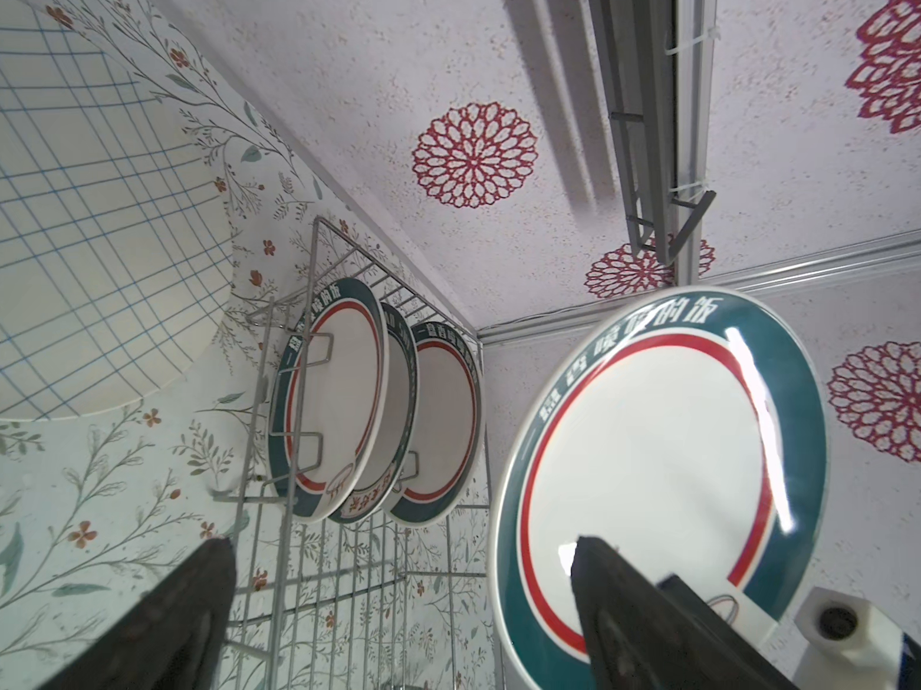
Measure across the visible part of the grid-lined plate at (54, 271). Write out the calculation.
True size ~ 25.6 cm
Edges: (51, 19), (51, 418)
Size in the image = 418 - 19 = 399 px
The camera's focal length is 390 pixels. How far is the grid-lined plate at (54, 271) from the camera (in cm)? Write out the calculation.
Distance = focal length * true size / size in the image = 390 * 25.6 / 399 = 25.0 cm
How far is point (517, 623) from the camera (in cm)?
17.4
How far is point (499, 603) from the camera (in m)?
0.17
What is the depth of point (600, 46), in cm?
31.6
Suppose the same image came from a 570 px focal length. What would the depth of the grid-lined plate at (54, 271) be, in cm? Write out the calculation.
Distance = focal length * true size / size in the image = 570 * 25.6 / 399 = 36.6 cm
